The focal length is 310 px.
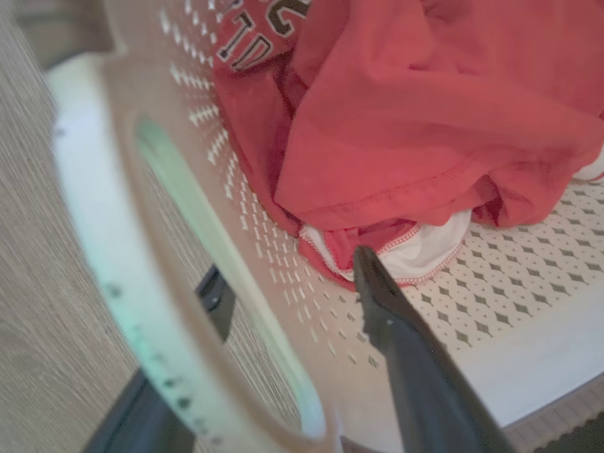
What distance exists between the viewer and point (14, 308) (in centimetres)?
24.0

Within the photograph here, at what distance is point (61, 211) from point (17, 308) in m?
0.092

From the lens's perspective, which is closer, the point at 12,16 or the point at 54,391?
the point at 12,16

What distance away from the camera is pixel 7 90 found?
0.202 metres

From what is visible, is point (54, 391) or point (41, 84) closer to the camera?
point (41, 84)

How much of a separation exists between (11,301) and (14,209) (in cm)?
7.6

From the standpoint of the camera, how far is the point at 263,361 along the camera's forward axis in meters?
0.270

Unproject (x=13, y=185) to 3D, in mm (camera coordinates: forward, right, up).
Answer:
(217, -209, 29)

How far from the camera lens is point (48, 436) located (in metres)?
0.274

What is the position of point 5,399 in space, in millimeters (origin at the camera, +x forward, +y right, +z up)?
(260, -258, -151)

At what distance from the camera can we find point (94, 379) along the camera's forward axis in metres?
0.263

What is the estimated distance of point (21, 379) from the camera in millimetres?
256

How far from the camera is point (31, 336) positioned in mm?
248

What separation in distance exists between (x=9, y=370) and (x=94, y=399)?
7.4 centimetres

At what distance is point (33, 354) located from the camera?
0.826ft

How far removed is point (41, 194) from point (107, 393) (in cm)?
17.6
